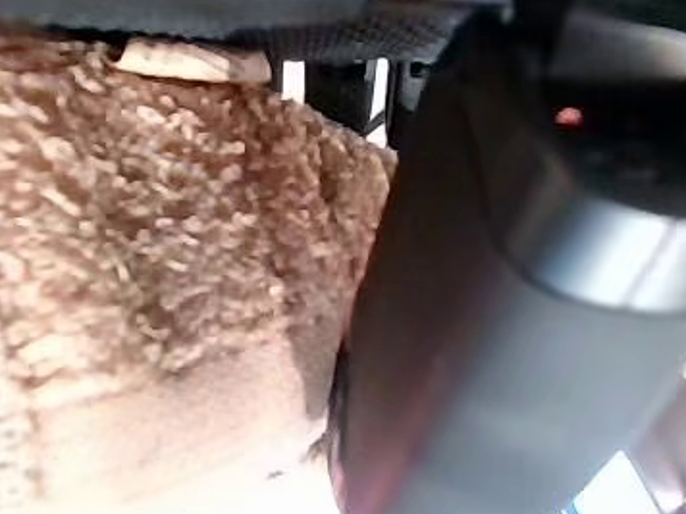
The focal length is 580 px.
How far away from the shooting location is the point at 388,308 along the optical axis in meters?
0.079

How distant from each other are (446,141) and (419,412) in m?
0.036

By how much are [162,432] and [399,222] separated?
0.133ft

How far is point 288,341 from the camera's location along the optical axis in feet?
0.275

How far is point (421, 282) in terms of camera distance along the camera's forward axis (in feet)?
0.238

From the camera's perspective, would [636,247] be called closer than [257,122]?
Yes

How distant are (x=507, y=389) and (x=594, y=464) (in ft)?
0.068

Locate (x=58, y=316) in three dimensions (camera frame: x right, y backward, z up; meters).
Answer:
(-0.034, -0.068, -0.007)

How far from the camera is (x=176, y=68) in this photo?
0.234 feet

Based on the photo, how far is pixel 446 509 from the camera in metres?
0.090

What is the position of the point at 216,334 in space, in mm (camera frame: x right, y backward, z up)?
(-17, -78, -10)

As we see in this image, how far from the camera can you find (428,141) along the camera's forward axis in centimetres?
6.7

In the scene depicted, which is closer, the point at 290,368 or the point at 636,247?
the point at 636,247

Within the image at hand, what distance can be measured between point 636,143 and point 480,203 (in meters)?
0.016

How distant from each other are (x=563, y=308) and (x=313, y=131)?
0.042 m

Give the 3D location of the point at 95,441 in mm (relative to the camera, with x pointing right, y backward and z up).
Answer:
(-30, -72, -22)

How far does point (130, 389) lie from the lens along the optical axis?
7.2cm

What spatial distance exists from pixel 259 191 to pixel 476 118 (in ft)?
0.106

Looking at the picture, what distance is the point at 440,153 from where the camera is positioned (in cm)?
6.5

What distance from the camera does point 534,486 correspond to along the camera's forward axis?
86 mm
